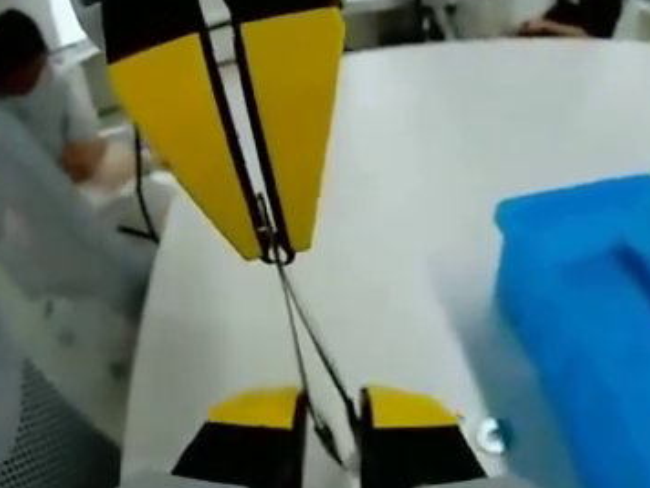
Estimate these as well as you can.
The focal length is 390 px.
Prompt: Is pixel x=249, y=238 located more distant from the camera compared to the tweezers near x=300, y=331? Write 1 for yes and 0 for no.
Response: 0

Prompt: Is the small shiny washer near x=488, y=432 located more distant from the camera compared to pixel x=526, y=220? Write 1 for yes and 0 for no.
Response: 0

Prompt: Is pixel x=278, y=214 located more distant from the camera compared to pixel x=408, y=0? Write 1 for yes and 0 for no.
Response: 0

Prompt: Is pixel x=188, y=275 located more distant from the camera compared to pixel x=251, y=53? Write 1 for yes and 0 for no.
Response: 1

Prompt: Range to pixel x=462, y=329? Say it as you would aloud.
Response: one hundred eighty-nine millimetres

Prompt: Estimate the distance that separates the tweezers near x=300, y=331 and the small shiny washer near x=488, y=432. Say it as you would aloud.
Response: one hundred eight millimetres

